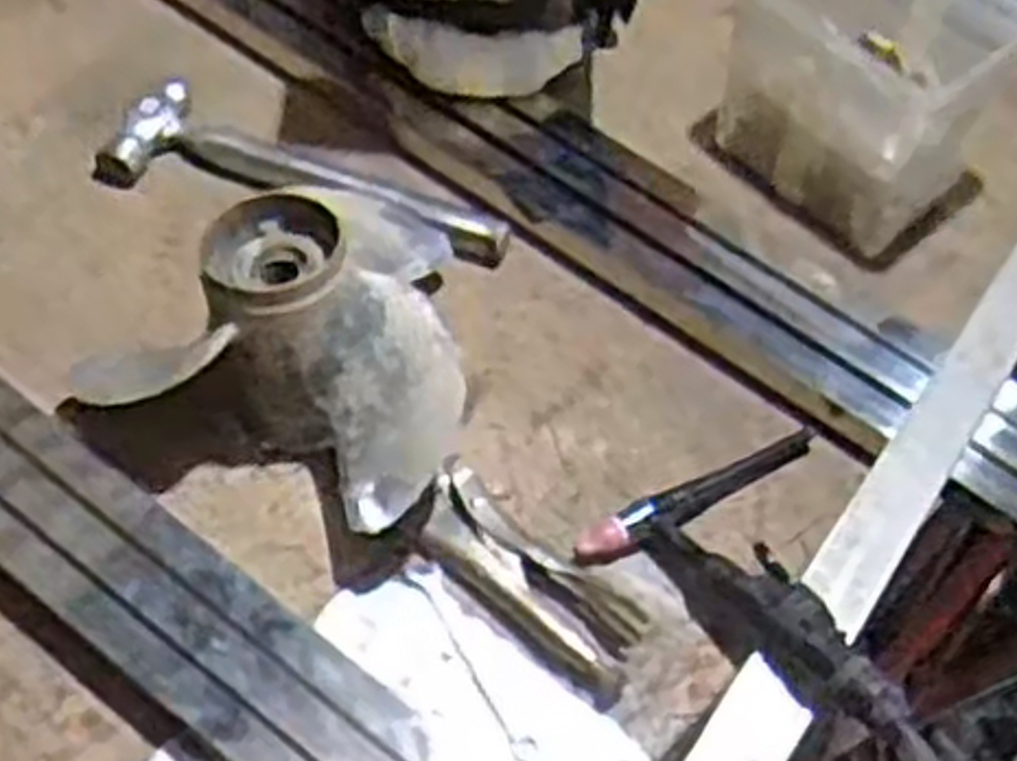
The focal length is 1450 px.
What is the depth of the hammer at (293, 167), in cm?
94.8
